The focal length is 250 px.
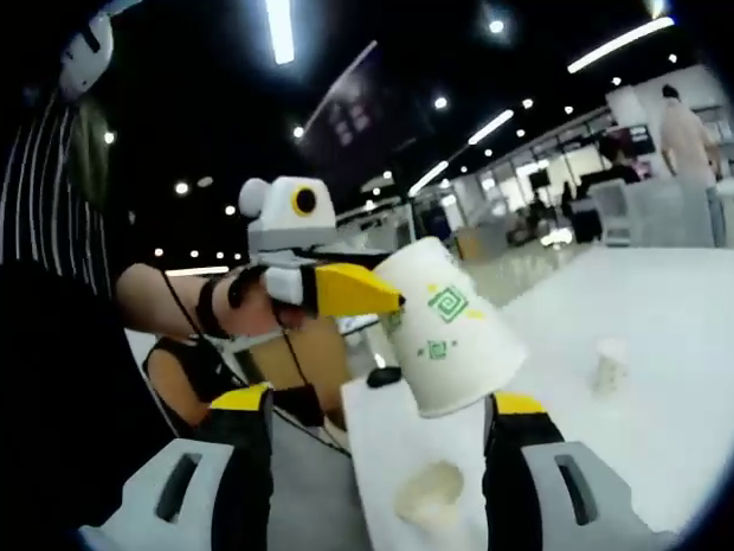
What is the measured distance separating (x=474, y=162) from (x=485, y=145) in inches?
21.03

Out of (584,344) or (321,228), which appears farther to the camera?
(584,344)

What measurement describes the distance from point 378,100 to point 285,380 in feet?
6.844

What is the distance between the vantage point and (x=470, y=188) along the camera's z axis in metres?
5.064

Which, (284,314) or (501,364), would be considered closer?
(501,364)

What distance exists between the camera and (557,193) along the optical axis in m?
3.919

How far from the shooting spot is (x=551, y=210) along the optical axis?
4067 millimetres

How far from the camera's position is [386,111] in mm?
550

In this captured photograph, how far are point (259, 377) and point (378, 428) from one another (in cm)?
187.3

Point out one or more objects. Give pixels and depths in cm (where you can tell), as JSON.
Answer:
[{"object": "printed paper cup", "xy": [446, 330], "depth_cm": 11.2}, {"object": "small cup", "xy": [609, 362]}, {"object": "open cup", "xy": [430, 497]}]

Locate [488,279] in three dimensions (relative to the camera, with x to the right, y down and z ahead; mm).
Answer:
(2049, 52, 3906)

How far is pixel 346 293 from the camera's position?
12.8 cm

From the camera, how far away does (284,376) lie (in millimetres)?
1945

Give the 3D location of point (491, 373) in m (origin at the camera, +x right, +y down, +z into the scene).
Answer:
(0.059, 0.046, 0.102)

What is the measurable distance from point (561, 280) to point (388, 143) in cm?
74.0

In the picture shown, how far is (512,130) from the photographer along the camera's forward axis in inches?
160.74

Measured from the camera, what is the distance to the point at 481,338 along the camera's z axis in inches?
4.29

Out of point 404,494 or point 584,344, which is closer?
point 404,494
